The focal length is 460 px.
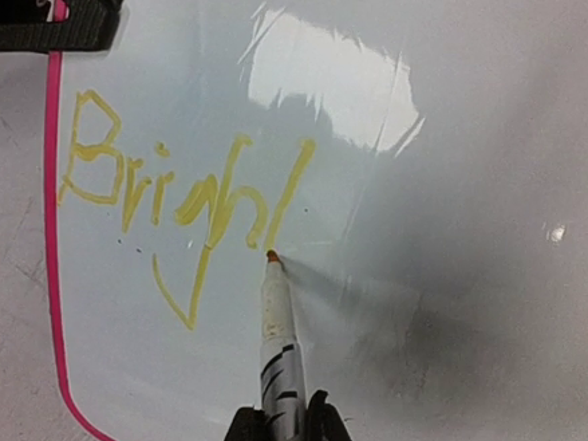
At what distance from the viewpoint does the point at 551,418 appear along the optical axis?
0.408 ft

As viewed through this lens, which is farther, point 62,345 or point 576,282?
point 62,345

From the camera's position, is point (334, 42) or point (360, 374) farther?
point (360, 374)

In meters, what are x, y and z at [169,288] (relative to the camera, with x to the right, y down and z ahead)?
(-0.043, 0.024, 0.154)

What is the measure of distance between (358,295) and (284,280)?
22mm

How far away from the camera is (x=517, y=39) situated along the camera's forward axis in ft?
0.312

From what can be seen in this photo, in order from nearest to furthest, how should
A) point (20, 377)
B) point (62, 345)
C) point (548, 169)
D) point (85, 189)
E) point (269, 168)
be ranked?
point (548, 169)
point (269, 168)
point (85, 189)
point (62, 345)
point (20, 377)

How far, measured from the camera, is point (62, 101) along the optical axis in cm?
14.3

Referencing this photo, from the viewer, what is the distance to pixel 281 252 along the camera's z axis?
0.442ft

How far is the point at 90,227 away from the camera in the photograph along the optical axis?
0.157 meters

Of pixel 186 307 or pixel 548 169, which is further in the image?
pixel 186 307

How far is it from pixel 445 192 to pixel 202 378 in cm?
10.9

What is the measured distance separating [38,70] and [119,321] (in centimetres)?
36.4

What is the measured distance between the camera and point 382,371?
0.451 ft

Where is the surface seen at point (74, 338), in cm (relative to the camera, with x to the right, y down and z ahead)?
(-9.5, 5.2, 18.2)

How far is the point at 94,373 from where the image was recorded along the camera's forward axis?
0.607 feet

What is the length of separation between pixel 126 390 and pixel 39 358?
115mm

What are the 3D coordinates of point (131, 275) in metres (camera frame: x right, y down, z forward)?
(-0.058, 0.020, 0.157)

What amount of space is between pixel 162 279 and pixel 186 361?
0.034 meters

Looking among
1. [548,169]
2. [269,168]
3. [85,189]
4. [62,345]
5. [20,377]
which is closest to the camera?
[548,169]

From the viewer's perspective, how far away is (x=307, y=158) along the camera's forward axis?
12.3cm

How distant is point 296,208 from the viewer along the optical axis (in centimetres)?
12.9

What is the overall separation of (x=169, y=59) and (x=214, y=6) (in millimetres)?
21
